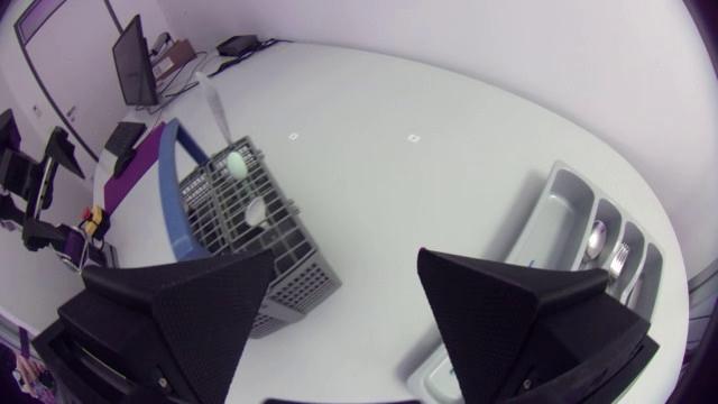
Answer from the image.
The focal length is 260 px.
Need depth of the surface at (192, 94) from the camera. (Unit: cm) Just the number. 81
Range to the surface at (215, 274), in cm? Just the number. 6
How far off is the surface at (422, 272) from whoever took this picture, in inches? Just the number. 4
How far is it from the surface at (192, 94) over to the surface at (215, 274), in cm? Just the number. 102
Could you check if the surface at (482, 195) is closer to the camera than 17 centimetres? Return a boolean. false
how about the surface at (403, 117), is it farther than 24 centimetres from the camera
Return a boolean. true
